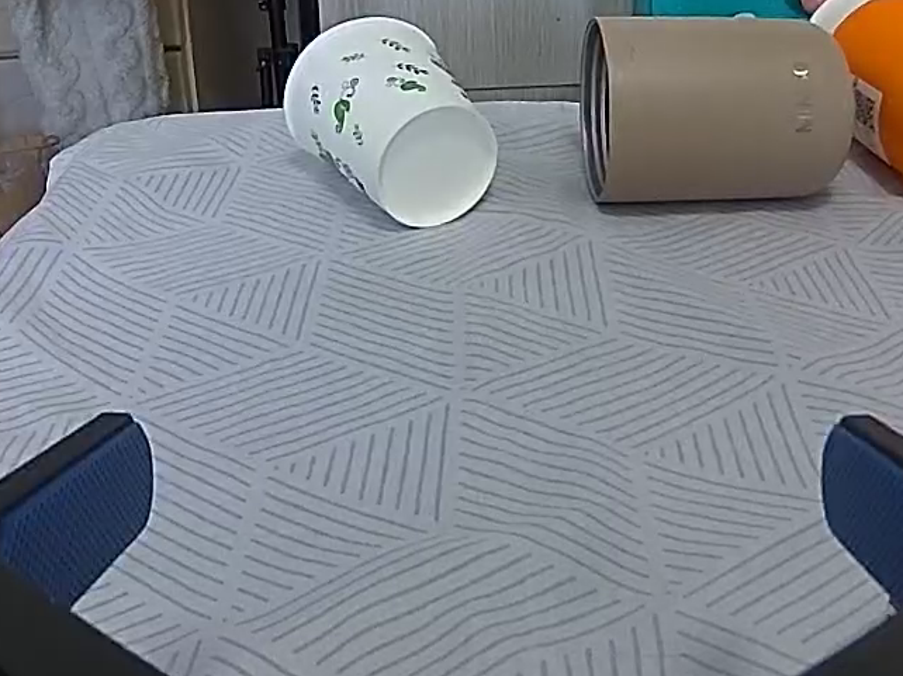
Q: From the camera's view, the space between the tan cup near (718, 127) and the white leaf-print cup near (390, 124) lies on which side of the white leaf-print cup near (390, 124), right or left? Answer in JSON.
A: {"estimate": "right"}
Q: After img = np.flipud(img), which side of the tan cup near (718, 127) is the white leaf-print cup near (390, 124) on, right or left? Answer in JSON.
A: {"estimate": "left"}
